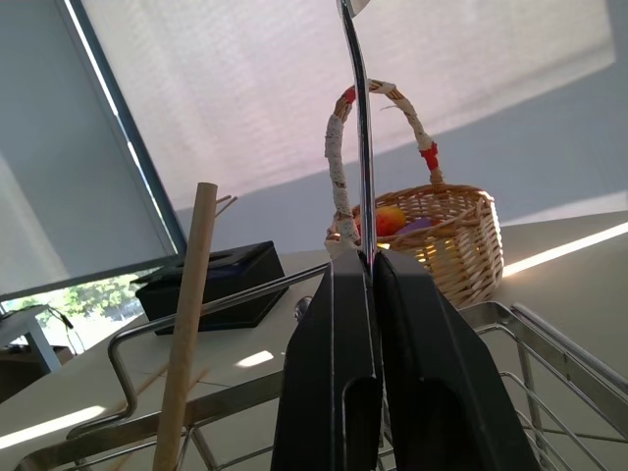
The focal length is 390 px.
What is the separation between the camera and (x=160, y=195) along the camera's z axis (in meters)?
1.156

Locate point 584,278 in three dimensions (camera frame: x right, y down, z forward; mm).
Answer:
(279, 41, 389)

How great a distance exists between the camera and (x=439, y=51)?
73.2cm

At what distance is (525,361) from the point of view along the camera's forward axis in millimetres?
184

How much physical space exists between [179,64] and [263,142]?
0.979 feet

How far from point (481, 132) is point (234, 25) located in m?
0.596

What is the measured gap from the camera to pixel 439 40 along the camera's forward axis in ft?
2.378

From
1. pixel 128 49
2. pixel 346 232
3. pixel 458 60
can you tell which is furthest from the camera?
pixel 128 49

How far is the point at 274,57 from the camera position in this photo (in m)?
0.871

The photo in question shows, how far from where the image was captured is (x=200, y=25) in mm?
914

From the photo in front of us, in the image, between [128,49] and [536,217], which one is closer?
[536,217]

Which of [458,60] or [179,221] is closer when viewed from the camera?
[458,60]

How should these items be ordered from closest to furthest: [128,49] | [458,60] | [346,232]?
[346,232]
[458,60]
[128,49]

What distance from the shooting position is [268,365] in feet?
1.480

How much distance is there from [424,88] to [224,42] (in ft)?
1.576

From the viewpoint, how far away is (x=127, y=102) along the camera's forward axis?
1.089 meters

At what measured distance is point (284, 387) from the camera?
0.200ft

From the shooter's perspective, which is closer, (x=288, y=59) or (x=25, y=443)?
(x=25, y=443)

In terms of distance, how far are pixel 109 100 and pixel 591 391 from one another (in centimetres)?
121.1

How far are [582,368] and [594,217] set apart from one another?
1.590 feet

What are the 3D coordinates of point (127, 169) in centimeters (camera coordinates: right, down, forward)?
(-52.8, -19.8, 111.6)

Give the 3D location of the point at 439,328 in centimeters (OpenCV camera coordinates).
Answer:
(2.2, 1.5, 6.6)

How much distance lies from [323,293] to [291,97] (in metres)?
0.881
